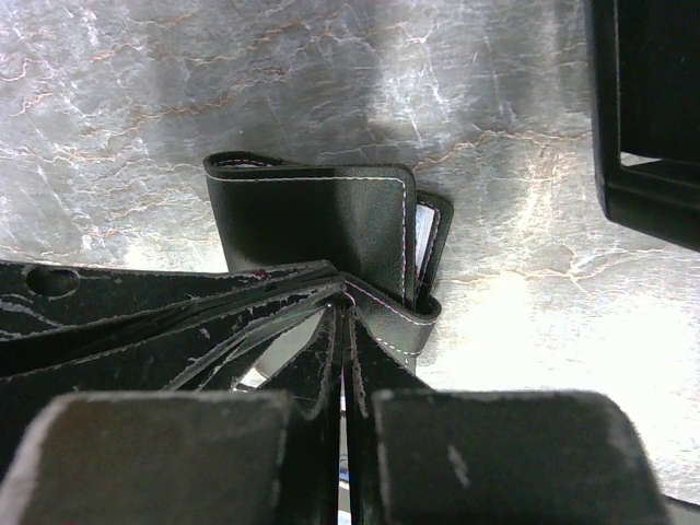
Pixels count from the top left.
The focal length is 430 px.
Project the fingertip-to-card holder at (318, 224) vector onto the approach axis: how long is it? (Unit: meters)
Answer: around 0.015 m
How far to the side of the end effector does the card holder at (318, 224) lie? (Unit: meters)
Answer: 0.007 m to the left
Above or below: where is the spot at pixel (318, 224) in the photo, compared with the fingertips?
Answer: above
